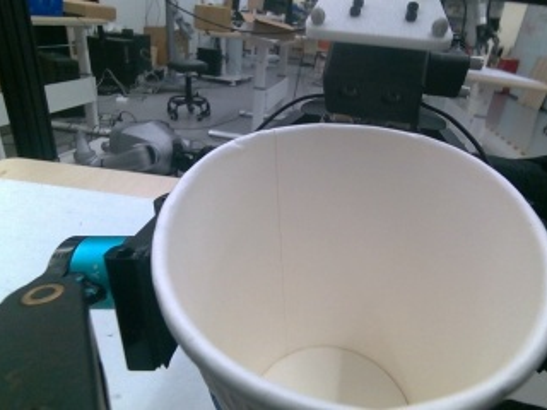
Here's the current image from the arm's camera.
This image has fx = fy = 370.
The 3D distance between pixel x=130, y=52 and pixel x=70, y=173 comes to 352cm.
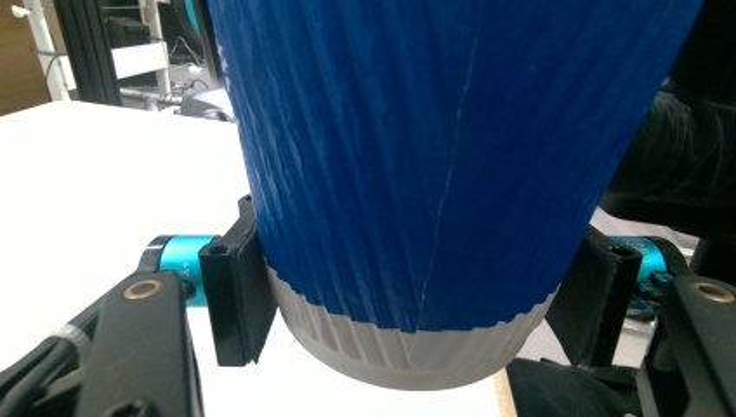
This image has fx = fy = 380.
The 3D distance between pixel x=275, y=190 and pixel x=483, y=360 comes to 5cm.
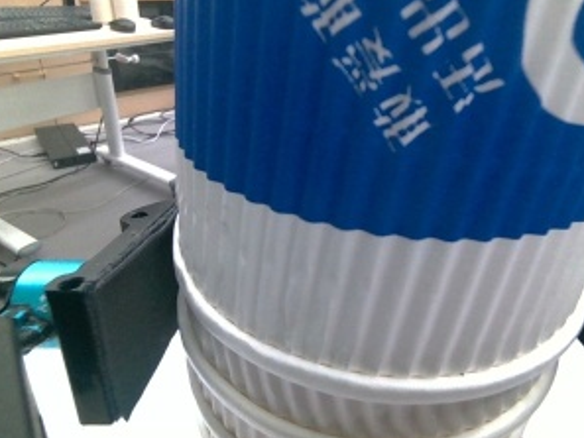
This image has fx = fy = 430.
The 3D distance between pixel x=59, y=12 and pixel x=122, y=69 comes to 88cm.
